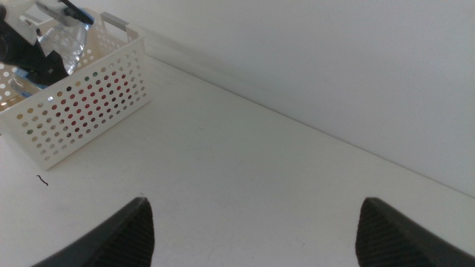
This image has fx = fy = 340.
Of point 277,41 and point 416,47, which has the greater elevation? Point 416,47.
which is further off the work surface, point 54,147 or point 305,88 Point 305,88.
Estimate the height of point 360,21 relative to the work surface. 23.1 centimetres.
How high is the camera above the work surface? 45.1 centimetres.
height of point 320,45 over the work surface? 17.6 centimetres.
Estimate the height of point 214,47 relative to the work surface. 9.3 centimetres.
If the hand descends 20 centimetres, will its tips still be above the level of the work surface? Yes.
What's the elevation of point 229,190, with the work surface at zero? 0.0 centimetres.
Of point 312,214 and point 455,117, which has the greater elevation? Point 455,117.
